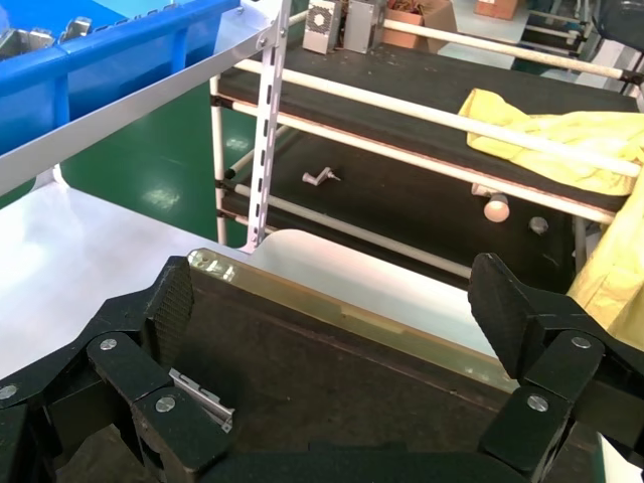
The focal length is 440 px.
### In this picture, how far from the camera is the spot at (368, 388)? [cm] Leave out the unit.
47.1

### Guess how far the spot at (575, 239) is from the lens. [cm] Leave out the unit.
143.6

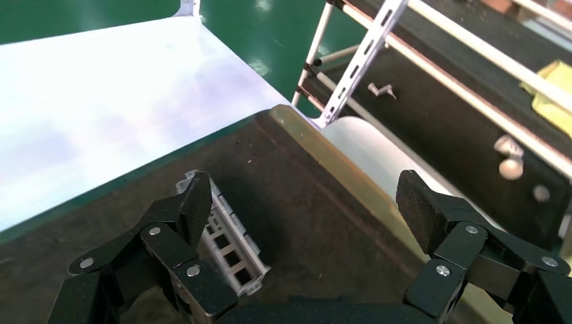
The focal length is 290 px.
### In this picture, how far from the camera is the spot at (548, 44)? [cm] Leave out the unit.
113.7

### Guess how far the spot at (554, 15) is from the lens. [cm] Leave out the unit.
114.8

